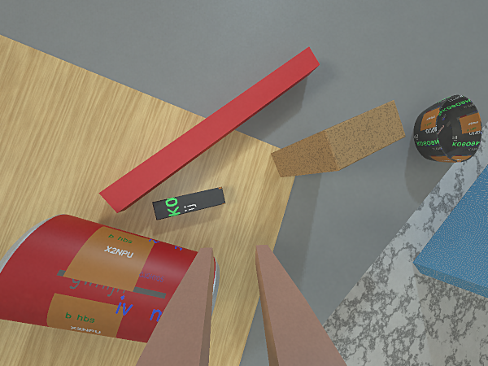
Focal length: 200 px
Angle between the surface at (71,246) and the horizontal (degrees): 45
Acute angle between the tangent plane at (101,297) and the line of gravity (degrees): 83
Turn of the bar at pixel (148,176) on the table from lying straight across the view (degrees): 38
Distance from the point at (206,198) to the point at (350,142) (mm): 124
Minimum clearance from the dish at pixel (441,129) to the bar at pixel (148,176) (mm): 156
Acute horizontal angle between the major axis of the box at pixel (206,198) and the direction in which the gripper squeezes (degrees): 10
